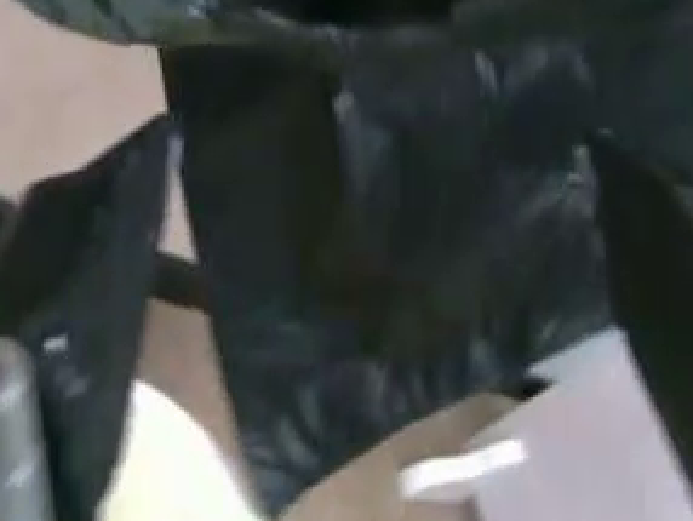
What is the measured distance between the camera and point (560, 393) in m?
1.003

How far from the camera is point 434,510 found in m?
1.028

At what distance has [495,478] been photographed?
3.430 ft

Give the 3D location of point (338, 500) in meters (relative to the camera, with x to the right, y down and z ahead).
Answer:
(-0.010, 0.202, 0.905)

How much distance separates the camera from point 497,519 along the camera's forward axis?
40.85 inches

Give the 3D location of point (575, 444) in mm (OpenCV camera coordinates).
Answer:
(278, 166, 981)

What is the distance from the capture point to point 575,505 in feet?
3.191

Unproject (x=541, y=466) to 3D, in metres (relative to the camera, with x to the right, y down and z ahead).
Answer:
(0.244, 0.191, 1.008)

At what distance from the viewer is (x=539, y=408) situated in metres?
1.018

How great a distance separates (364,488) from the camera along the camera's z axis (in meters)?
0.945

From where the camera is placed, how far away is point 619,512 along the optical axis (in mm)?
939

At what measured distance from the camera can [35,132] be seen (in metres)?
0.586
